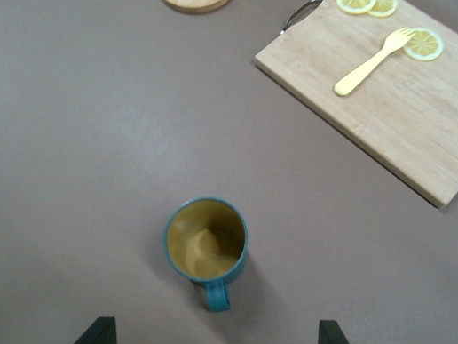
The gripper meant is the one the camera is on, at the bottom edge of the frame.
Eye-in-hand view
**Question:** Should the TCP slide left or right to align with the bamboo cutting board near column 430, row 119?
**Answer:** right

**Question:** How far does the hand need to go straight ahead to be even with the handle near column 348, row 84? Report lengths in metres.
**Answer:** around 0.326 metres

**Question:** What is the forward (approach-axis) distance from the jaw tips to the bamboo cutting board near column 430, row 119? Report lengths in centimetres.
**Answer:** around 30.8 centimetres

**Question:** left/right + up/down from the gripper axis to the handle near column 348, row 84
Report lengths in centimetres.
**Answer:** 15.9 centimetres right, 20.5 centimetres up

